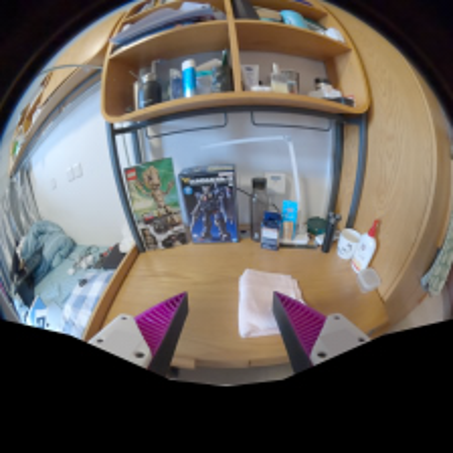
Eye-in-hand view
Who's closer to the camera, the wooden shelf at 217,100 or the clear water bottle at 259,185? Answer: The wooden shelf is nearer.
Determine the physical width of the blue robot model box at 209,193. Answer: Maybe 187 mm.
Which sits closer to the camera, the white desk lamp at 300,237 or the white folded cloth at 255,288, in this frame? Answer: The white folded cloth is in front.
